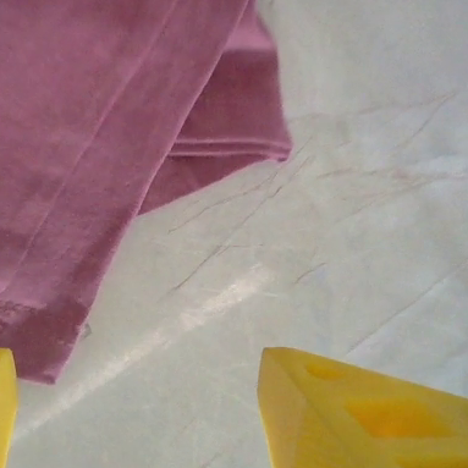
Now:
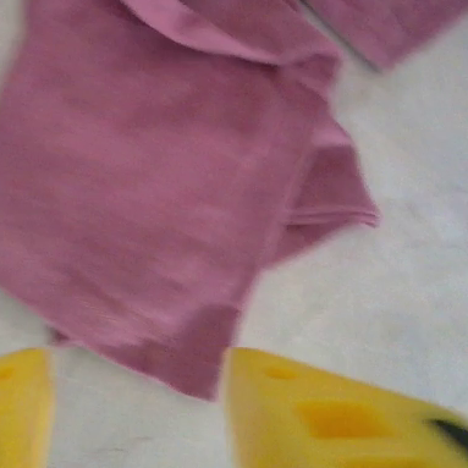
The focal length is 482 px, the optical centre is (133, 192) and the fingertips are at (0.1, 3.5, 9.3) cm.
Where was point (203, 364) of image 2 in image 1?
[46, 337]
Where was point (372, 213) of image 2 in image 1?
[284, 146]
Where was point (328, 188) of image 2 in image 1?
[233, 110]
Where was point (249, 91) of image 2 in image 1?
out of view
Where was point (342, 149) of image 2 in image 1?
[259, 56]
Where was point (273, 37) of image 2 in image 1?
out of view
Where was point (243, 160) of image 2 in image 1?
[123, 65]
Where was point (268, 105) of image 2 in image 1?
out of view
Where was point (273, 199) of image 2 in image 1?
[160, 122]
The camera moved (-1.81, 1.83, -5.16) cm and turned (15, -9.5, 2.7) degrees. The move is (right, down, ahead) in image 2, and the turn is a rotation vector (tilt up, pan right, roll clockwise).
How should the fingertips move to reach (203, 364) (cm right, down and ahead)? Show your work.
Match in image 1: (46, 337)
Lens distortion: small
Corrected for the turn = (46, 337) rotated by (-15, 9.5, -2.7) degrees = (132, 489)
Shift in y = 489 - 364 = 125 px
Pixels from centre = 489 - 192 = 297 px
Depth = (focal length * move down - pixels from centre * move ahead) / shift = (482 * 1.83 - 297 * (-5.16)) / 125 = (882.06 - (-1532.52)) / 125 = 2414.58 / 125 = 19.3 cm
Right of the camera = (x - centre x) * depth / focal length = (203 - 133) * 19.3 / 482 = 2.8 cm
Down from the camera = (y - centre y) * depth / focal length = (364 - 192) * 19.3 / 482 = 6.9 cm
From the fingertips = (right, down, depth) - fingertips = (2.8, 6.9, 19.3) - (0.1, 3.5, 9.3) = (2.7, 3.4, 10.0) cm
Between the fingers? no
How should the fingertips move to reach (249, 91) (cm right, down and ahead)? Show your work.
Match in image 1: out of view, so can't triangulate
Estimated depth: about 21.5 cm
Right of the camera = (x - centre x) * depth / focal length = (249 - 133) * 21.5 / 482 = 5.2 cm
Down from the camera = (y - centre y) * depth / focal length = (91 - 192) * 21.5 / 482 = -4.5 cm
From the fingertips = (right, down, depth) - fingertips = (5.2, -4.5, 21.5) - (0.1, 3.5, 9.3) = (5.1, -8.0, 12.2) cm
Between the fingers? no
